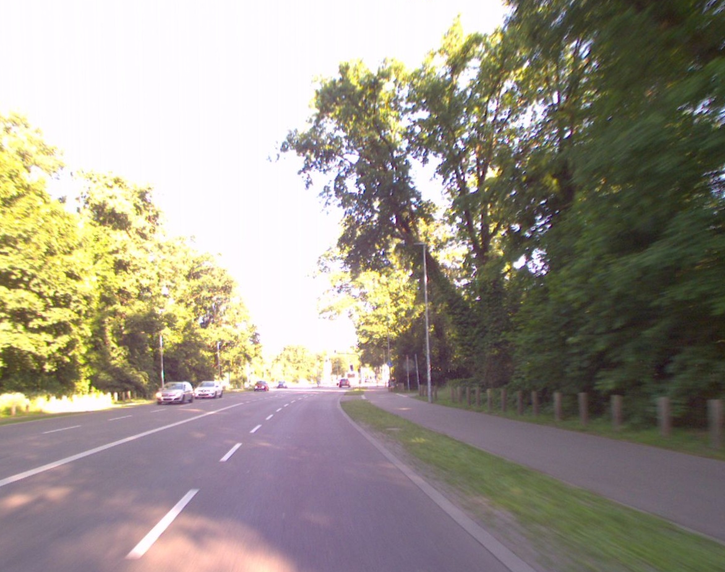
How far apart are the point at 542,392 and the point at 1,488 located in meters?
19.0

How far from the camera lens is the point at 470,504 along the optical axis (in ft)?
22.8

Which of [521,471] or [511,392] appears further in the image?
[511,392]

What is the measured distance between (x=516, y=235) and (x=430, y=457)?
1458 cm

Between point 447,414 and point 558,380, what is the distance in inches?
229

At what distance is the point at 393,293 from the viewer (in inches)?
2977

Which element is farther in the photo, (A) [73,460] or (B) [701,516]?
(A) [73,460]

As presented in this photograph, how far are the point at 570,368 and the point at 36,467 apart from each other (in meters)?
13.4

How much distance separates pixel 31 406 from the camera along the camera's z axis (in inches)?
1248

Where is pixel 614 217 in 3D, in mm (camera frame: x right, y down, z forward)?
(4962, -1264, 13144)

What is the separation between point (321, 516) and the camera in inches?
249

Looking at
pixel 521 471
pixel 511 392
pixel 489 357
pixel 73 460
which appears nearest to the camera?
pixel 521 471

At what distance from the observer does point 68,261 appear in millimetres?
28375

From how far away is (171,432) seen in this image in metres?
16.2

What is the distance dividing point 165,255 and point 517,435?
144ft

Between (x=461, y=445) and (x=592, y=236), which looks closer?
(x=461, y=445)

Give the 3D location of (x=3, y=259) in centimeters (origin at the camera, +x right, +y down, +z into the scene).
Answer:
(-1629, -123, 2576)

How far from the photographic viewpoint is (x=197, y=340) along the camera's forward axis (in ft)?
235

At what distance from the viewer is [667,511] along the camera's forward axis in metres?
6.51

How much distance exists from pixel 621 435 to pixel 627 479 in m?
5.44

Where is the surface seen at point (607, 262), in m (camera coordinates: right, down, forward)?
(5.68, -0.44, 15.26)

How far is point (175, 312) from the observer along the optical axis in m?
66.0

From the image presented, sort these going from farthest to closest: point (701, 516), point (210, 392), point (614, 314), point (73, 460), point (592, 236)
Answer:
point (210, 392), point (614, 314), point (592, 236), point (73, 460), point (701, 516)
